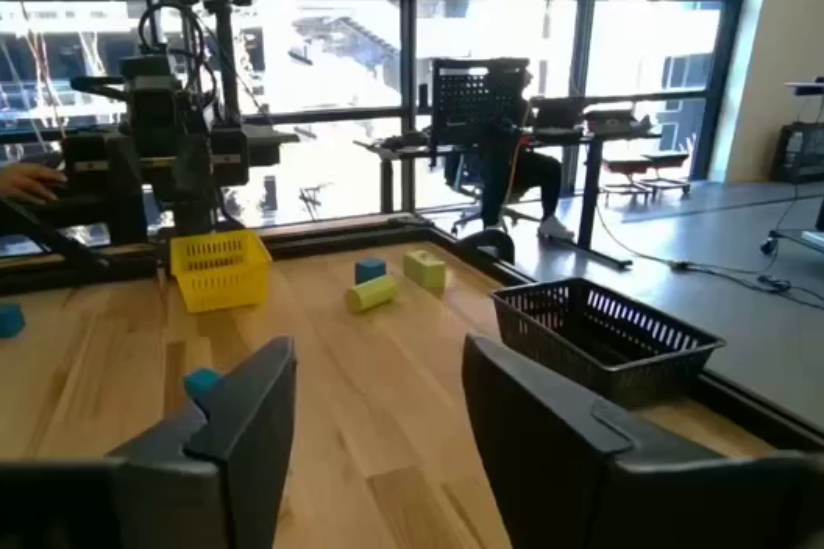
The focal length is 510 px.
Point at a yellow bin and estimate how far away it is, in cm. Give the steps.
Location: (239, 276)
Edge pixels: (175, 276), (268, 265)
Size in the image = √((268 − 175)² + (276 − 265)²) = 94 px
True size ≈ 10.5 cm
Depth = focal length × true size ÷ size in the image = 510 × 10.5 ÷ 94 = 57.0 cm
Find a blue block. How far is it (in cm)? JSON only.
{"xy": [3, 322], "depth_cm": 54.8}
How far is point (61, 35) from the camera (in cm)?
308.4
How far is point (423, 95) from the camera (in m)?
3.549
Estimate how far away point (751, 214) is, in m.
3.923
